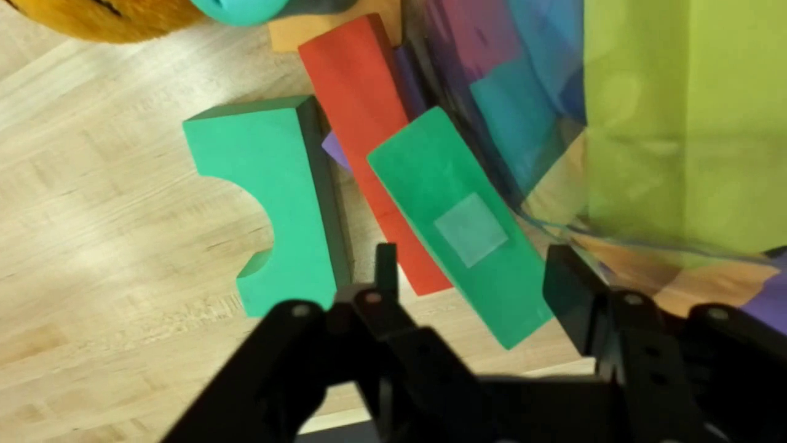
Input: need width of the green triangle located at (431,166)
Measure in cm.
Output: 3.6 cm.
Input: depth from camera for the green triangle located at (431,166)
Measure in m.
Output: 0.177 m.
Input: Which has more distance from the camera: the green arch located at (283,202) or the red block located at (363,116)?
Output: The green arch.
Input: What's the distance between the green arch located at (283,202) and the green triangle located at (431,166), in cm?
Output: 14.6 cm.
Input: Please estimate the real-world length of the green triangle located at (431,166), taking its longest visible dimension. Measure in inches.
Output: 4.0 in.
